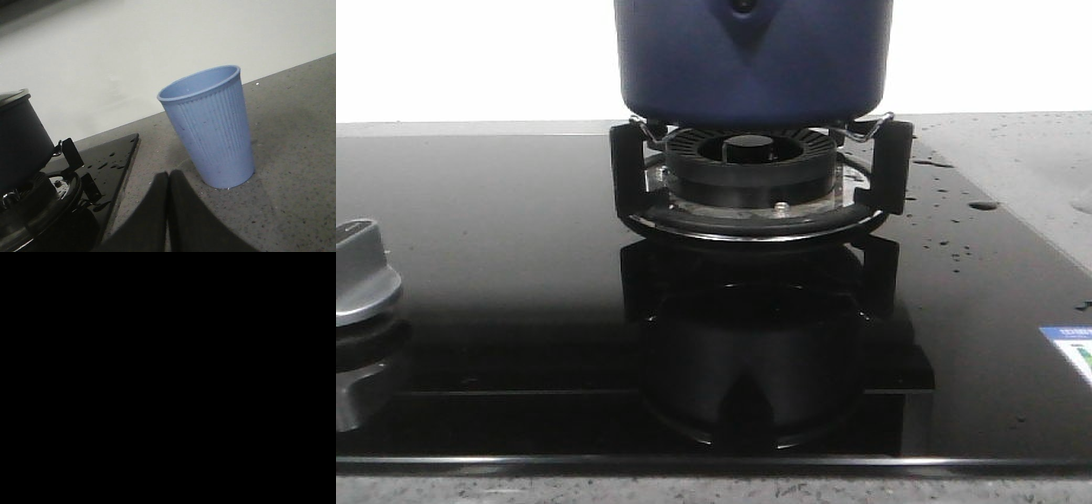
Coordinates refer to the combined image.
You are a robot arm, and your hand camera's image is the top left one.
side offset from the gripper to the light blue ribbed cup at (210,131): 3.6 cm to the right
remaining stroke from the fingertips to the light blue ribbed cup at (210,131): 10.7 cm
